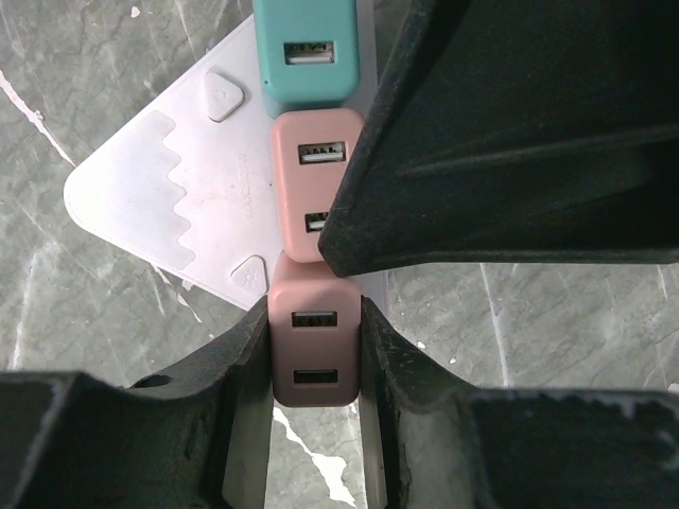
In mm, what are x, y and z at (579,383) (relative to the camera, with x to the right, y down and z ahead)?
(118, 62, 202)

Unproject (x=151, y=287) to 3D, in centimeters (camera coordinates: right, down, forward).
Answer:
(-9.3, 1.5, 20.6)

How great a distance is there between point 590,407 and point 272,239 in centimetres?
13.5

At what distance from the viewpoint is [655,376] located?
198mm

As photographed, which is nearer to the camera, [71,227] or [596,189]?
[596,189]

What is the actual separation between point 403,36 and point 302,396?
0.310 feet

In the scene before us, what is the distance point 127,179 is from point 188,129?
2.8 cm

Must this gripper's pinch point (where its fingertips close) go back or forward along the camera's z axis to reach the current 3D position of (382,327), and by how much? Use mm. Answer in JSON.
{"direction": "back", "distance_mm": 38}

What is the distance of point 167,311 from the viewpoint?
208 millimetres

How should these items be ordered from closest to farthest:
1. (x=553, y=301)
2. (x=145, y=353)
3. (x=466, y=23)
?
(x=466, y=23) < (x=553, y=301) < (x=145, y=353)

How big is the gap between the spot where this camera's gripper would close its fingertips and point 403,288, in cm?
5.6

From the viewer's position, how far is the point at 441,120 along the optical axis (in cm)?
7.4

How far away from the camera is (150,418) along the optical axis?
0.044m

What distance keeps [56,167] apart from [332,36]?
6.39 inches

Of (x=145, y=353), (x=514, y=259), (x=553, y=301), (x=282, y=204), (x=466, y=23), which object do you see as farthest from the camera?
(x=145, y=353)

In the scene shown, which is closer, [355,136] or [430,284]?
[355,136]

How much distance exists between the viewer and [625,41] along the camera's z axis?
0.059 meters

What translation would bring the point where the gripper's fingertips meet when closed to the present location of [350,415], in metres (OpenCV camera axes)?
(0.005, 0.063, 0.065)

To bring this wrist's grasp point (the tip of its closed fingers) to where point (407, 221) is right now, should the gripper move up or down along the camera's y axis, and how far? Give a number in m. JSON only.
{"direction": "up", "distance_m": 0.027}

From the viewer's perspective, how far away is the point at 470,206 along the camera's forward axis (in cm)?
8.5

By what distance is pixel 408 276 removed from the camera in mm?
195

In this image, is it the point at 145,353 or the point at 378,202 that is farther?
the point at 145,353

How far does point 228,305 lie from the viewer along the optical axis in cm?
20.5

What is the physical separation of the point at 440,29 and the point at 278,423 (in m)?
0.204

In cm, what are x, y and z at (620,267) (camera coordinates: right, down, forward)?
(12.8, 0.5, 18.7)

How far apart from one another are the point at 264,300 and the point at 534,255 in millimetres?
81

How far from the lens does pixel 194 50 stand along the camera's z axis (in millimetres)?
179
